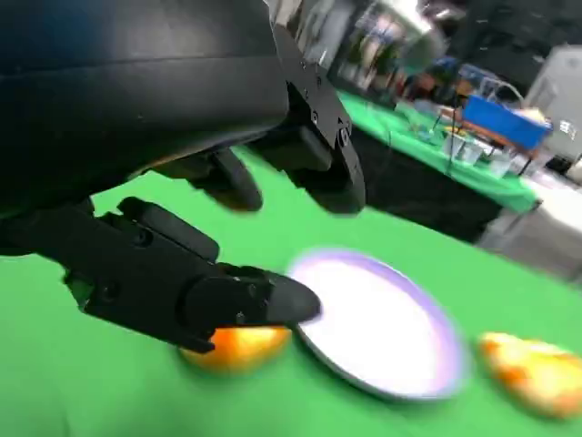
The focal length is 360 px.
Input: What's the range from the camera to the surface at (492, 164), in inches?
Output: I'd say 40.3 in.
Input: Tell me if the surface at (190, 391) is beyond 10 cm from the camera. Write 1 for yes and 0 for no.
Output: 1
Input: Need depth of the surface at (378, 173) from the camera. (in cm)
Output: 103.2 cm, roughly.
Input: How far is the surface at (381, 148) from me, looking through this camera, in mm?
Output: I'd estimate 999 mm.
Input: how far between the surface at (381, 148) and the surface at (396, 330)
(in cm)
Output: Around 69.8 cm.
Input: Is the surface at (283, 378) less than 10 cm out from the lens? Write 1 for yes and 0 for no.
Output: 0
